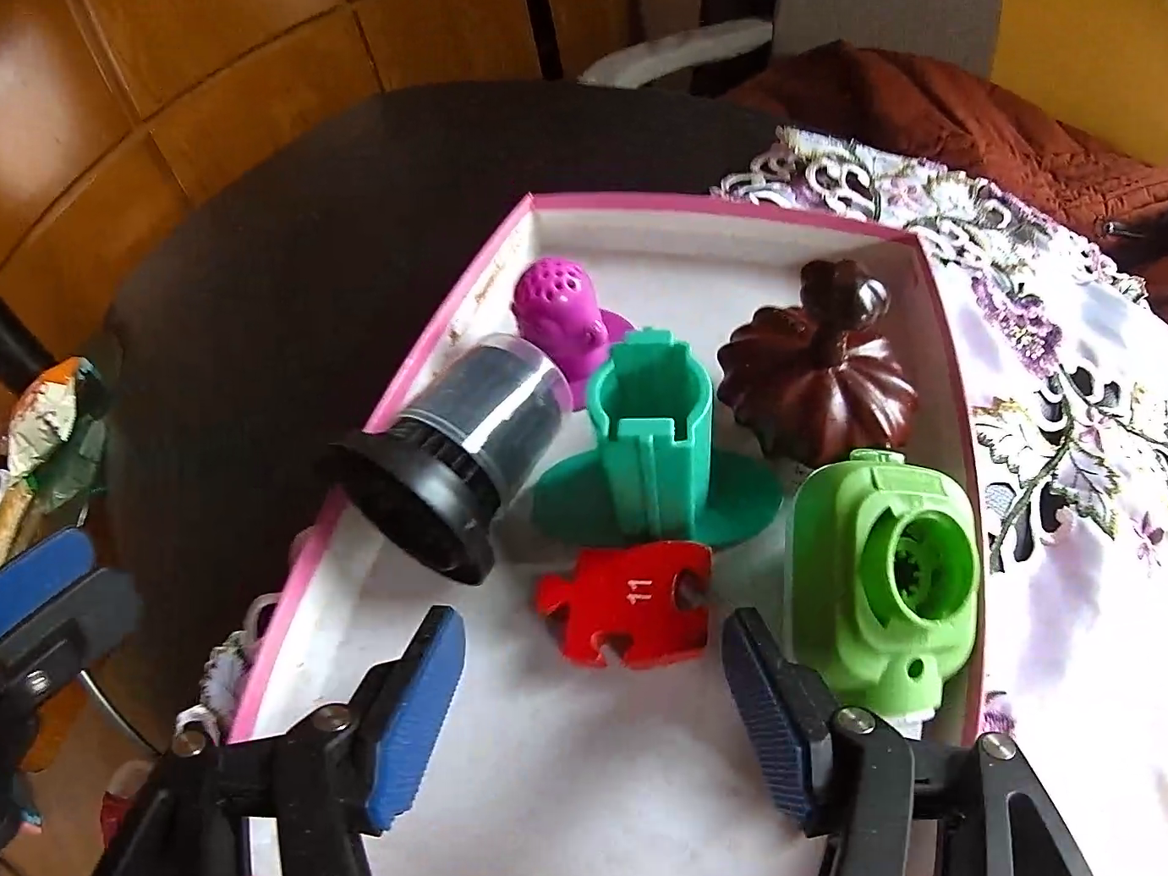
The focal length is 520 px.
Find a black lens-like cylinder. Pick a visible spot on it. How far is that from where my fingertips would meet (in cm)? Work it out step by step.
Where the fingertips would meet: pixel (596, 622), depth ≈ 12.9 cm
Black lens-like cylinder: pixel (443, 462), depth ≈ 13.0 cm
Forward = object depth - fingertip depth = 13.0 - 12.9 = 0.1 cm
Right of the fingertips ≈ -3.9 cm
Down from the fingertips ≈ -4.1 cm
Straight-line distance = √(forward² + right² + down²) = √(0.1² + (-3.9)² + (-4.1)²) = 5.7 cm
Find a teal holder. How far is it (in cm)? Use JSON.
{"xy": [654, 437], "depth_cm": 10.9}
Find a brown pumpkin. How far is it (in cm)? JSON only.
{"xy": [823, 386], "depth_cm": 13.4}
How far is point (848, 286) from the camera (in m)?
0.114
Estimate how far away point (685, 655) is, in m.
0.131
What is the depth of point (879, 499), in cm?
10.5
